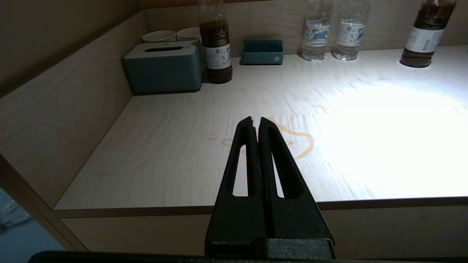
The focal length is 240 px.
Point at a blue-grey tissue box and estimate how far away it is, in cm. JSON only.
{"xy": [161, 64], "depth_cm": 51.7}
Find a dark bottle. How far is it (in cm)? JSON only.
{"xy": [413, 52], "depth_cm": 58.6}
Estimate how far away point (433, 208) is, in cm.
31.8
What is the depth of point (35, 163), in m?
0.303
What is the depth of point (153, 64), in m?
0.517
